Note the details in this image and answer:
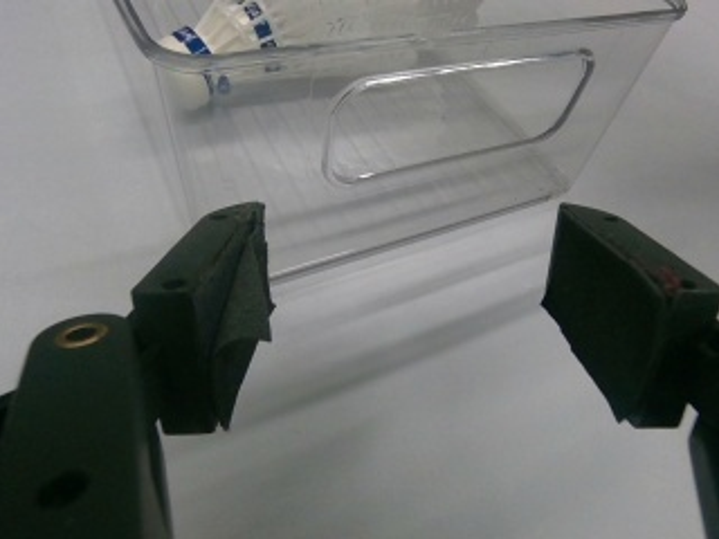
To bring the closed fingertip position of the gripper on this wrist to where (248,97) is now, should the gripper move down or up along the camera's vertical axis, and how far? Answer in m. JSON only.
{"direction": "up", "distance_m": 0.031}

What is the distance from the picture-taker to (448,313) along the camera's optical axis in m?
0.162

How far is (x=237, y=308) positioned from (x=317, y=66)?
0.052 m

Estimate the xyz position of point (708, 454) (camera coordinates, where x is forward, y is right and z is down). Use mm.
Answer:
(69, 52, 27)

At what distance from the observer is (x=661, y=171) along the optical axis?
22.4 centimetres

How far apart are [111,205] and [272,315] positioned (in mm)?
70

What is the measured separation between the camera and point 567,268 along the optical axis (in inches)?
4.02

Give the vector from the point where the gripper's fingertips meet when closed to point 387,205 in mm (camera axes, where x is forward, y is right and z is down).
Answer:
(79, 0, -20)

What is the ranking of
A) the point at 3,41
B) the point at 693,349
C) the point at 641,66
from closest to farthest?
the point at 693,349
the point at 641,66
the point at 3,41

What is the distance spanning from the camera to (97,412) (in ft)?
0.196

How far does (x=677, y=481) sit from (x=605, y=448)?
2.2 cm

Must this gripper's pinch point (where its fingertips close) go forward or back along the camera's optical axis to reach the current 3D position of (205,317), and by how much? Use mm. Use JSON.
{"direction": "back", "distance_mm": 30}

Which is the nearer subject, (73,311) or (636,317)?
(636,317)

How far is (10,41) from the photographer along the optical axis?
0.218 metres

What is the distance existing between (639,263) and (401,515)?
0.085 meters

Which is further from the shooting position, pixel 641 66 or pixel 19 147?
pixel 19 147

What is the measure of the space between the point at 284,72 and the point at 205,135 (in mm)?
23

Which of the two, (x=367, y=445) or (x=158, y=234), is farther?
(x=158, y=234)

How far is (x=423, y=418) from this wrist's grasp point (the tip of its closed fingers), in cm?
5.8

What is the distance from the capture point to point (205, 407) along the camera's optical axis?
0.080 meters

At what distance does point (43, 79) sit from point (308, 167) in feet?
0.477

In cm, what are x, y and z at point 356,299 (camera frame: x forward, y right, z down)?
(16.1, -0.1, 1.0)

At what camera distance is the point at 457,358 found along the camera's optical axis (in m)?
0.153

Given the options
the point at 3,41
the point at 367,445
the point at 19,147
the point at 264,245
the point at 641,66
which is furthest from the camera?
the point at 3,41

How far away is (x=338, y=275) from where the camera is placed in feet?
0.543

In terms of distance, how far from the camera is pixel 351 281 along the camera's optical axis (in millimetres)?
165

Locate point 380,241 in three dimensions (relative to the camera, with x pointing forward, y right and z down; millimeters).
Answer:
(175, 8, -10)
